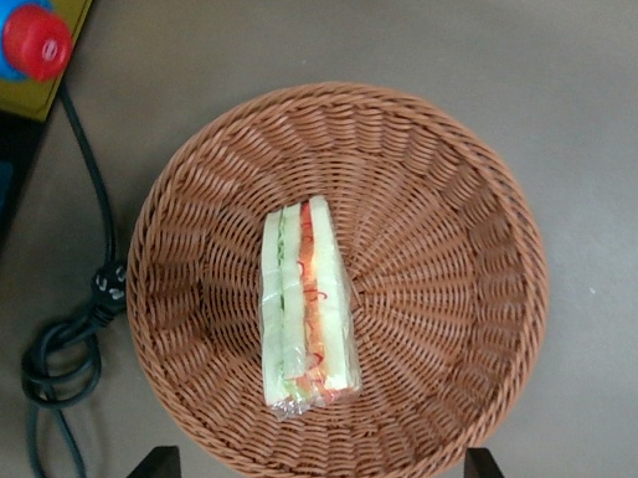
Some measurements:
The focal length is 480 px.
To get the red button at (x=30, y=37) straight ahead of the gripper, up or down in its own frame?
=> Up.
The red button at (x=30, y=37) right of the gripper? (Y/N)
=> N.
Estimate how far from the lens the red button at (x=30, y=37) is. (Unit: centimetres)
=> 28.6 centimetres.
